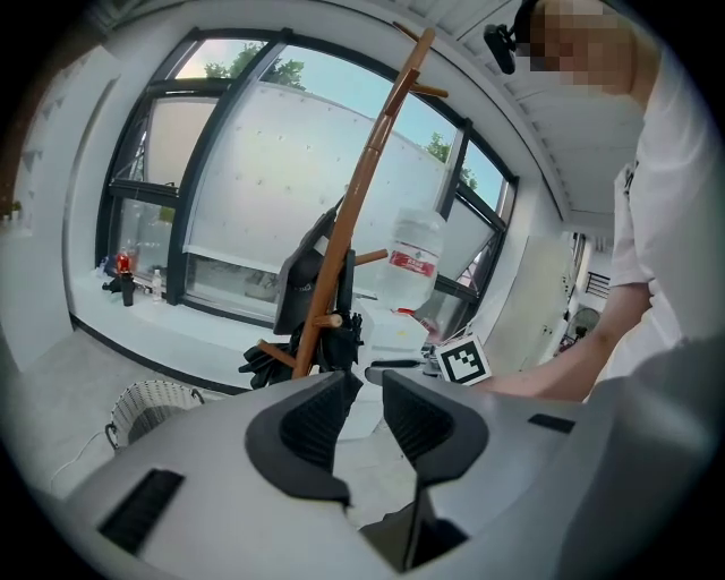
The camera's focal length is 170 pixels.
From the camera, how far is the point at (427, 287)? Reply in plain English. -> Along the camera's viewing axis, the point at (427, 287) is 28.4 inches out.
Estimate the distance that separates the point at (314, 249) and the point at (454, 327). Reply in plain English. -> Between the point at (314, 249) and the point at (454, 327), the distance is 78.6 inches.
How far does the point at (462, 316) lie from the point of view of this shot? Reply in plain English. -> The camera is separated from the point at (462, 316) by 69.8 inches.
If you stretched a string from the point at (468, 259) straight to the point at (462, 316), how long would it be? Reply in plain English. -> Taking depth into account, the point at (468, 259) and the point at (462, 316) are 25.2 inches apart.
